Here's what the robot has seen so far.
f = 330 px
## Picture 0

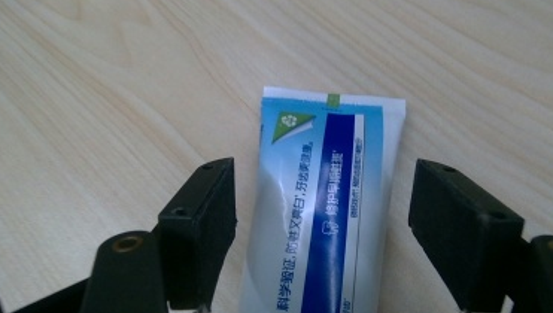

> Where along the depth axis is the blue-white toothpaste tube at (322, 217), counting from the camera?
4.1 in.
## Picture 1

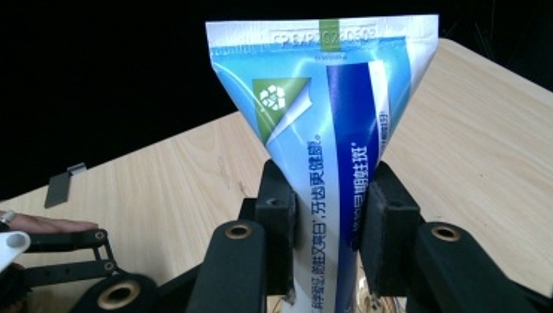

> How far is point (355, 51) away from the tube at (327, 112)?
0.7 in.
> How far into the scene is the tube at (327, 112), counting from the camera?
3.1 in.
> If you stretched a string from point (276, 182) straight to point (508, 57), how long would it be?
54.8 in.
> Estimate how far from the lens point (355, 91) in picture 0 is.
5.6 in.
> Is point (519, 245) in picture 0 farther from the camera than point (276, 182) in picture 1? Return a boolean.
False
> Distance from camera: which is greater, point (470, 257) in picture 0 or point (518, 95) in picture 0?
Point (518, 95) in picture 0.
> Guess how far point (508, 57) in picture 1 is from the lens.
44.5 in.
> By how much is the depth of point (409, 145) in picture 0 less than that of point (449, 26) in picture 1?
39.6 in.
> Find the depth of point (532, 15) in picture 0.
5.8 in.
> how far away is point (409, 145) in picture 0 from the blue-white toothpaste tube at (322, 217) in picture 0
2.1 in.
